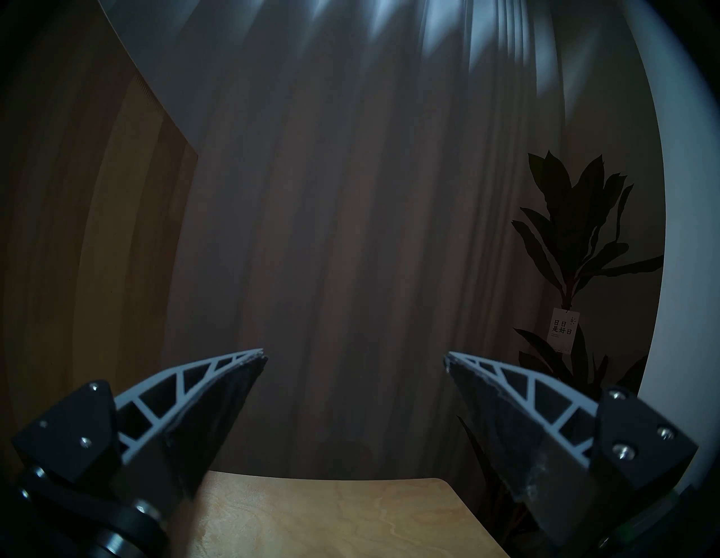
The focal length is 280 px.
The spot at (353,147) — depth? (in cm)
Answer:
Maybe 89.4 cm.
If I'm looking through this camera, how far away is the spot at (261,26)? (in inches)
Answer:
Its depth is about 32.4 in.
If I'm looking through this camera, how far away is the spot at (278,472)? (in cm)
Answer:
I'd say 88.1 cm.
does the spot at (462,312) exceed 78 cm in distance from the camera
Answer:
Yes.
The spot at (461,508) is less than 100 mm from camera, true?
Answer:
No.
